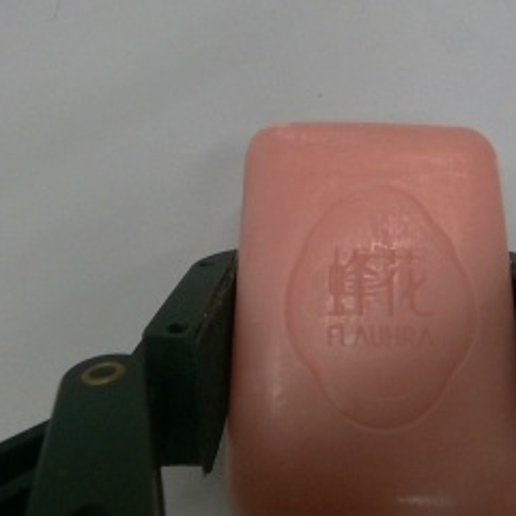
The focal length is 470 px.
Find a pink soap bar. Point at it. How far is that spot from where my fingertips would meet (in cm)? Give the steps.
Where the fingertips would meet: pixel (356, 289), depth ≈ 11.4 cm
Pink soap bar: pixel (377, 428), depth ≈ 6.9 cm
Ahead = object depth − fingertip depth = 6.9 − 11.4 = -4.5 cm
Right of the fingertips ≈ -0.1 cm
Down from the fingertips ≈ 1.8 cm
Distance = √(ahead² + right² + down²) = √((-4.5)² + (-0.1)² + 1.8²) = 4.8 cm
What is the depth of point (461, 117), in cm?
12.8
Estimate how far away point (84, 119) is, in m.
0.12
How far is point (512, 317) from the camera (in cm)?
7.7
